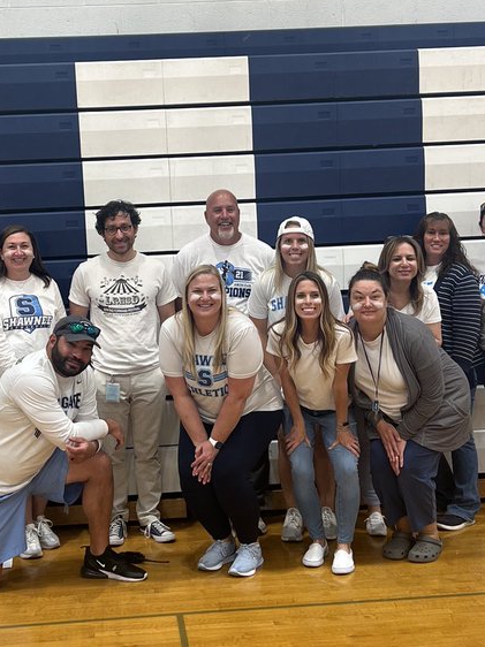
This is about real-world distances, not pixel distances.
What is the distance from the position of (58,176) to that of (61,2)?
56.2 inches

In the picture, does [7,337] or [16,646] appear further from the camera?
[7,337]

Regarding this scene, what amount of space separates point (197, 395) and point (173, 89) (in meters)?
1.68

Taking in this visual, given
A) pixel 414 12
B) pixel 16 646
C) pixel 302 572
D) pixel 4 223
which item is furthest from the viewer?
pixel 414 12

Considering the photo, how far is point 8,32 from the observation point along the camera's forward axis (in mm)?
5932

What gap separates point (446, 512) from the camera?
4808 millimetres

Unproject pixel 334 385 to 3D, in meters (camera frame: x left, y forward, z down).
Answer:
(-0.36, 4.24, 0.24)

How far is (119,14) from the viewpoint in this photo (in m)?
6.01

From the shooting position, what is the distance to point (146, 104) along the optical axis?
204 inches

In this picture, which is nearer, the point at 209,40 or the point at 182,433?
the point at 182,433

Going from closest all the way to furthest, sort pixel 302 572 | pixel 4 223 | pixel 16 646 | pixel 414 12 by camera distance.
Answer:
1. pixel 16 646
2. pixel 302 572
3. pixel 4 223
4. pixel 414 12

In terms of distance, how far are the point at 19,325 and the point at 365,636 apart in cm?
193

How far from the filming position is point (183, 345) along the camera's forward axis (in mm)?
4201

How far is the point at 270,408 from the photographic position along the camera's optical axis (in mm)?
4357

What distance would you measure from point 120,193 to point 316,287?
4.61 feet

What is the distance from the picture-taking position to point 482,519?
16.1 feet

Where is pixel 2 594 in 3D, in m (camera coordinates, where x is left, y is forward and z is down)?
(0.92, 4.08, 1.04)

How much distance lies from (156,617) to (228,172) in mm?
2303

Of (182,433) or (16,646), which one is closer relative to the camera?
(16,646)

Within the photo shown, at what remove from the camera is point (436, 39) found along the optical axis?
18.1ft

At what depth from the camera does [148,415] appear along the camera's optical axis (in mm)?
4737

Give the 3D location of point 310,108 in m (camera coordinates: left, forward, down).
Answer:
(-0.34, 5.28, -1.07)

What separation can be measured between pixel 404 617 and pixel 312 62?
2.79m
